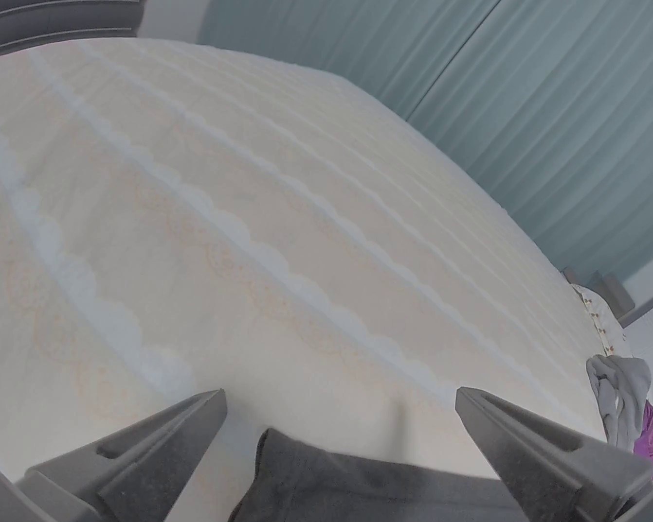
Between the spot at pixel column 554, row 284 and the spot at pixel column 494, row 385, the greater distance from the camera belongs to the spot at pixel column 554, row 284.
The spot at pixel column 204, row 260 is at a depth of 4.7 in.
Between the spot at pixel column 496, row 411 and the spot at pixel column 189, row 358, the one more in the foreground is the spot at pixel column 496, row 411.
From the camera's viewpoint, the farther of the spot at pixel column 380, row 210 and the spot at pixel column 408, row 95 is the spot at pixel column 408, row 95.
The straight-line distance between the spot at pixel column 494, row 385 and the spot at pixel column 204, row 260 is 9.0 in.
